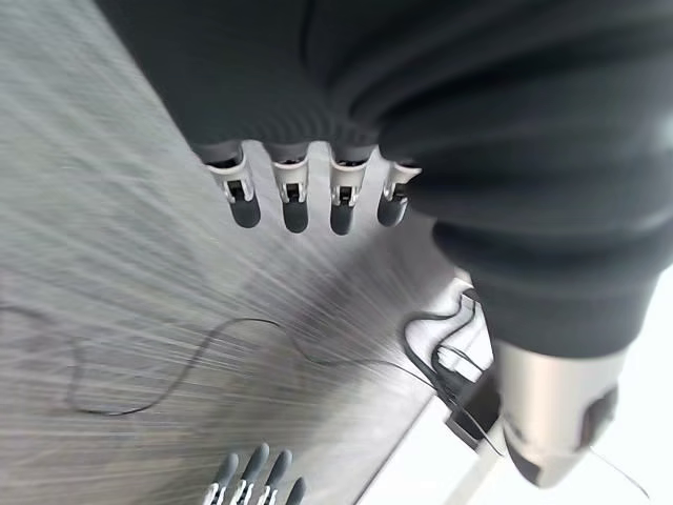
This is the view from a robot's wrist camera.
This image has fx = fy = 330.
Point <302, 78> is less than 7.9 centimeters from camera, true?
Yes.

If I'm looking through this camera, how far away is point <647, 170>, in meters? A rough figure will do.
0.07 meters.

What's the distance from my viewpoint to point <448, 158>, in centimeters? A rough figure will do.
6 centimeters.

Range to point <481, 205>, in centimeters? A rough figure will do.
6 centimeters.

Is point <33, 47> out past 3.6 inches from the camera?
Yes.

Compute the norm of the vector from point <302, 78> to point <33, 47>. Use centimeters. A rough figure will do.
24 centimeters.

